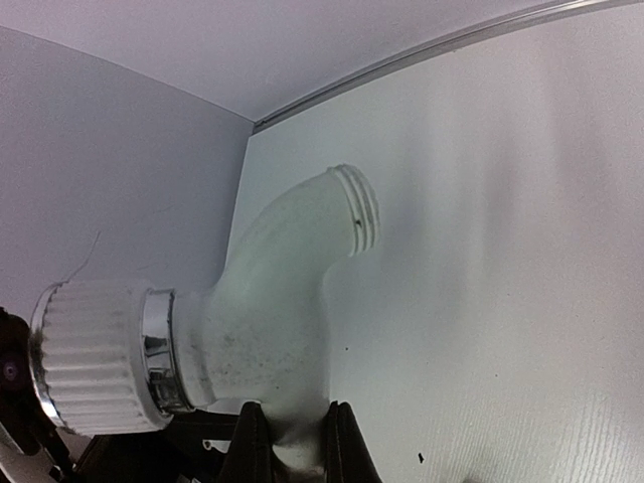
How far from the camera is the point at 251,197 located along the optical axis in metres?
0.648

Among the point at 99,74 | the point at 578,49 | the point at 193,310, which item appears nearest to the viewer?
the point at 193,310

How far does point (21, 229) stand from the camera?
43.9 cm

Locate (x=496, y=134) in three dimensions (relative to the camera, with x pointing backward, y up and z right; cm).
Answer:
(-31.1, 11.0, 18.6)

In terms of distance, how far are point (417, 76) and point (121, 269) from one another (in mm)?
569

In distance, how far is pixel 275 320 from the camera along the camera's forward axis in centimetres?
7.3

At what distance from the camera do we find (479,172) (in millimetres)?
319

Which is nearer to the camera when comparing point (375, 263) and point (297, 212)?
point (297, 212)

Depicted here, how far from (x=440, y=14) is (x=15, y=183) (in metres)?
0.702

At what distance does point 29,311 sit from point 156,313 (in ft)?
1.931

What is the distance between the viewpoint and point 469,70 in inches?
13.61

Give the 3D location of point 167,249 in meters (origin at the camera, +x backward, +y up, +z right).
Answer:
(-0.617, -0.013, -0.278)

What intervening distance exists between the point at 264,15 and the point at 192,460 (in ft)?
1.706

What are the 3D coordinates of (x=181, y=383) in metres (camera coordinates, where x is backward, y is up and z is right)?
(-0.068, -0.031, -0.029)

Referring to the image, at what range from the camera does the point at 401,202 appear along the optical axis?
0.387 m

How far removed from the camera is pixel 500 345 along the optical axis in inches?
10.56

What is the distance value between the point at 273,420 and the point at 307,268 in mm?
39

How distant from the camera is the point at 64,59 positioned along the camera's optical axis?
0.475m

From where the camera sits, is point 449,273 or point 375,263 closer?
point 449,273

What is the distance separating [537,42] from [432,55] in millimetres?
151

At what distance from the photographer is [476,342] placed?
11.29 inches

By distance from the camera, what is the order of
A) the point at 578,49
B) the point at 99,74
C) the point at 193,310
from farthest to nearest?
the point at 99,74 > the point at 578,49 > the point at 193,310

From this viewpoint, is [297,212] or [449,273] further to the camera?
[449,273]
